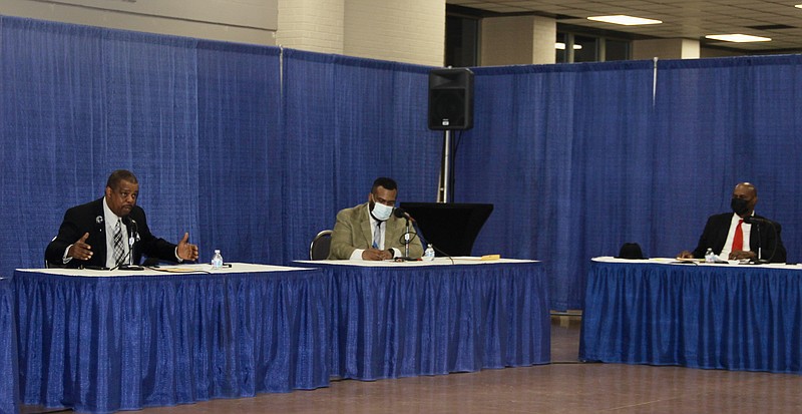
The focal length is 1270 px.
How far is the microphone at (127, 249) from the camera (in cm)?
703.9
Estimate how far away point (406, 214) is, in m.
8.281
